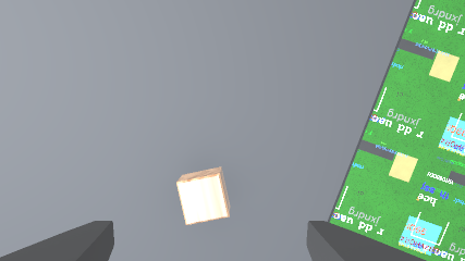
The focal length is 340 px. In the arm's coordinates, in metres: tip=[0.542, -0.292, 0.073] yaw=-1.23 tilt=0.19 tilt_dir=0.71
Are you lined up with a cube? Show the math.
Cube: pixel (204, 196)
Going straight down, the gripper lands at: (217, 194)
Error right in the image ≈ -0.007 m
Error up in the image ≈ -0.001 m
Image right, in the arm's axes = (cos(yaw), sin(yaw)) = (cos(-1.23), sin(-1.23)) = (0.334, -0.942)
Image up, in the arm's axes = (-sin(yaw), cos(yaw)) = (0.942, 0.334)
Move = error right × image right + error up × image up = -0.007 × (0.334, -0.942) + (-0.001) × (0.942, 0.334) = (-0.003, 0.006) m
New position = tip + move = (0.542, -0.292) + (-0.003, 0.006) = (0.539, -0.286) m
Length of the move = √((-0.003)² + 0.006²) = 0.007 m
Lined up (within 0.02 m)? 0.007 < 0.02, so yes
